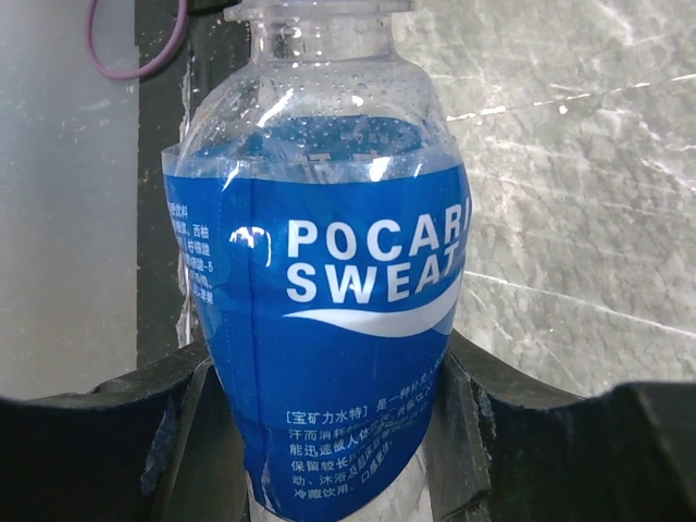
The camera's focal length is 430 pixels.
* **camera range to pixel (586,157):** 0.31 m
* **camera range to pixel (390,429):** 0.05 m
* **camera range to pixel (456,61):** 0.35 m
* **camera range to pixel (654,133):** 0.31 m
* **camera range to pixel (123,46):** 0.43 m
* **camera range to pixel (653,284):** 0.29 m
